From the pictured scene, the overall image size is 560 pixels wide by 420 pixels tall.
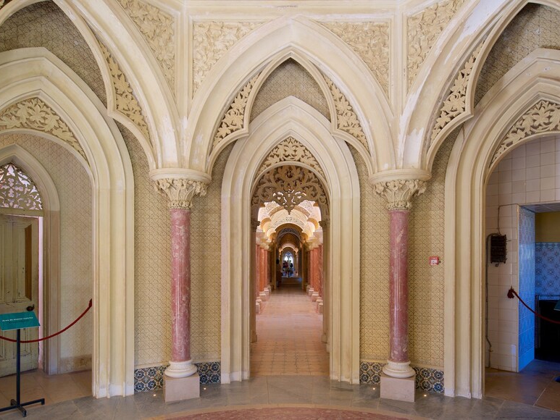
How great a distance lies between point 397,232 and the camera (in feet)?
19.4

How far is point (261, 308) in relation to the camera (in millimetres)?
15195

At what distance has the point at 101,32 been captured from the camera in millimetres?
5076

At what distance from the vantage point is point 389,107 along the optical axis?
582cm

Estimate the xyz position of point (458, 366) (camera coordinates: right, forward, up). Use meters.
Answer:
(2.35, 5.94, -2.06)

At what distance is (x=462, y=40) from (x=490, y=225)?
3.50 m

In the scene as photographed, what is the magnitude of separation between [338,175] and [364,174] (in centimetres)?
37

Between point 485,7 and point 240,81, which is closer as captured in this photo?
point 485,7

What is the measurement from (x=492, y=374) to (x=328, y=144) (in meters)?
4.35

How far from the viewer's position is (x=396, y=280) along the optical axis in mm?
5931

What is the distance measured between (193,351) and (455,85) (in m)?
4.93

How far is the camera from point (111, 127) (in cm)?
597

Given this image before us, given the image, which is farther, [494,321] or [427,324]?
[494,321]

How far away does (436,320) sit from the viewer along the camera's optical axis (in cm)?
611

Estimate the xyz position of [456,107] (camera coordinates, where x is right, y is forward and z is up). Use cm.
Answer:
(216, 550, 125)

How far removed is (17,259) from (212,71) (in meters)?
4.49

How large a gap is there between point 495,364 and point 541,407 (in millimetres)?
1801

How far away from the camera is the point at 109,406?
5.57 m

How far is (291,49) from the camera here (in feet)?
19.5

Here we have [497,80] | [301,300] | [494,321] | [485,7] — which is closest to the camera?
[485,7]

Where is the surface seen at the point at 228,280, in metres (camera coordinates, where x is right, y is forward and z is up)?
(-0.74, 6.54, -1.01)

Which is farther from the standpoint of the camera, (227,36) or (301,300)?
(301,300)

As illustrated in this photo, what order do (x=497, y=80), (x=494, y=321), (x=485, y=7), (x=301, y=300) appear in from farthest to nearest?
1. (x=301, y=300)
2. (x=494, y=321)
3. (x=497, y=80)
4. (x=485, y=7)
